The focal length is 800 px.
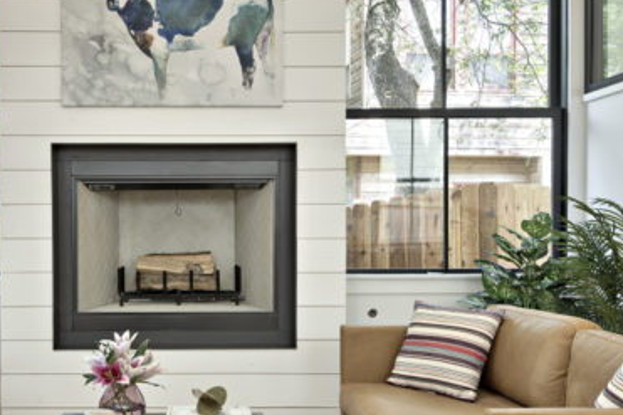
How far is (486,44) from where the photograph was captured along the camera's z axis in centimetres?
498

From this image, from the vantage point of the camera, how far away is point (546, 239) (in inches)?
170

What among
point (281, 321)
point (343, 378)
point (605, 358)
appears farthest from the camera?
point (281, 321)

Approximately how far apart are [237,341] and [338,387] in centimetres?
59

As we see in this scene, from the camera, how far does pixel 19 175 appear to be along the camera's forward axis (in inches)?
158

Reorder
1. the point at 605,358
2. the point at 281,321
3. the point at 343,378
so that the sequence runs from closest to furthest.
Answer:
1. the point at 605,358
2. the point at 343,378
3. the point at 281,321

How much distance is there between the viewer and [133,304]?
4400 mm

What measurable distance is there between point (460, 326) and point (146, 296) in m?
1.89

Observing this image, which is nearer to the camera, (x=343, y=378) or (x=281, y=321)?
(x=343, y=378)

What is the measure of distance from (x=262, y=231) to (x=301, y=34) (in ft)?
3.49

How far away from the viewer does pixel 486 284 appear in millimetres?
4447

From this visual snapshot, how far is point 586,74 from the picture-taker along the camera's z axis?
4.94 meters

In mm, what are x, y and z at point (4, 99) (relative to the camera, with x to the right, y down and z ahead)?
(-1596, -566, 3989)

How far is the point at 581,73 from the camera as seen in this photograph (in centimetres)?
494

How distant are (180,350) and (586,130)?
265cm

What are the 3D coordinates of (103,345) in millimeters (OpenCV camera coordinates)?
(-739, 491, 2744)

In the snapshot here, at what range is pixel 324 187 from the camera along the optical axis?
4303 mm

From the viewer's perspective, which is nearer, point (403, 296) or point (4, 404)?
point (4, 404)

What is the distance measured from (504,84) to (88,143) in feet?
8.10

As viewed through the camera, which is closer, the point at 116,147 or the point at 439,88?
the point at 116,147

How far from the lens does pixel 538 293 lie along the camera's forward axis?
14.2 feet

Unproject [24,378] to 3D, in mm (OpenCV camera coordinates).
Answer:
(-1500, 899, 3967)

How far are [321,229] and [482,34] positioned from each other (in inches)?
63.3
